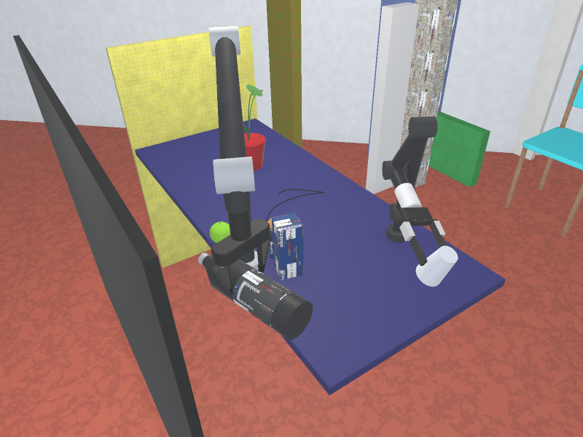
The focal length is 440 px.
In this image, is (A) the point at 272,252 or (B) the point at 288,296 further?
(A) the point at 272,252

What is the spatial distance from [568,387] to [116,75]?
7.479 ft

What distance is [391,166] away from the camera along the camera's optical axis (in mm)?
1251

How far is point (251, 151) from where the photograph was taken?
1.78m

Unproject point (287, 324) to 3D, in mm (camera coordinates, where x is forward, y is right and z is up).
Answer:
(867, -8, -210)

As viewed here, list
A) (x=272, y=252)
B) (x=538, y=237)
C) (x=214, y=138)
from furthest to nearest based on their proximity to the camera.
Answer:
1. (x=538, y=237)
2. (x=214, y=138)
3. (x=272, y=252)

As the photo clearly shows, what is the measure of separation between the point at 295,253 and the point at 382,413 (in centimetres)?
88.4

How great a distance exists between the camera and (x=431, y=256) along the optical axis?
1.09m

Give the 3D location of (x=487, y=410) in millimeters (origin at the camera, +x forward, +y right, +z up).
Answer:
(1722, 773, -756)

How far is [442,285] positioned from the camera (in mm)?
1267

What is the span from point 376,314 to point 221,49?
77.9 cm

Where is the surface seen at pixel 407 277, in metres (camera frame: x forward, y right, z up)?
(1.295, 0.342, -0.176)

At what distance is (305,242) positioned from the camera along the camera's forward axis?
144.1 cm

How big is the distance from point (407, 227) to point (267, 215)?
22.82 inches

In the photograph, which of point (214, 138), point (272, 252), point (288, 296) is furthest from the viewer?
point (214, 138)

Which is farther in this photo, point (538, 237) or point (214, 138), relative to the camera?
point (538, 237)

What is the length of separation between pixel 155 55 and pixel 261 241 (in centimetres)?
133.1

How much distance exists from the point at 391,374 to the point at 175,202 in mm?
1153

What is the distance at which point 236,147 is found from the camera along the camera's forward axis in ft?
2.73

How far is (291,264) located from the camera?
127.6 centimetres

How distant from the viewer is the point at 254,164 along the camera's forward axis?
1830 mm

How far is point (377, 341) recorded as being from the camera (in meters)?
1.11

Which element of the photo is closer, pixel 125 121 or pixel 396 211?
pixel 396 211
